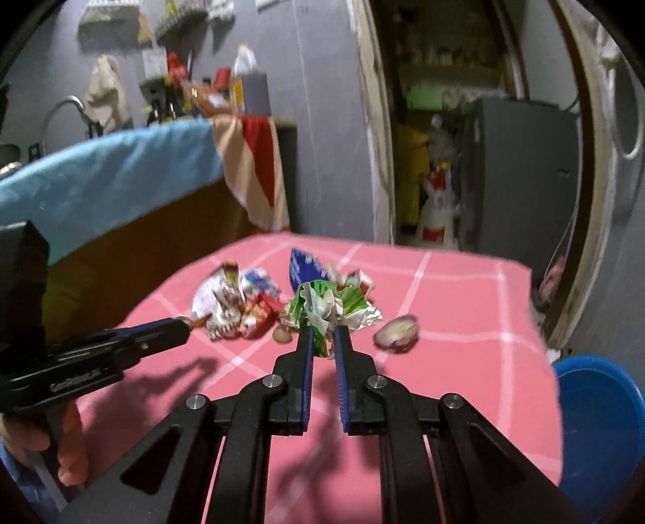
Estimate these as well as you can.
Looking at the purplish peel at (x=397, y=333) and the crumpled green-and-white wrapper at (x=327, y=308), what sits nearer the lens is the crumpled green-and-white wrapper.
The purplish peel at (x=397, y=333) and the crumpled green-and-white wrapper at (x=327, y=308) sit about four inches from each other.
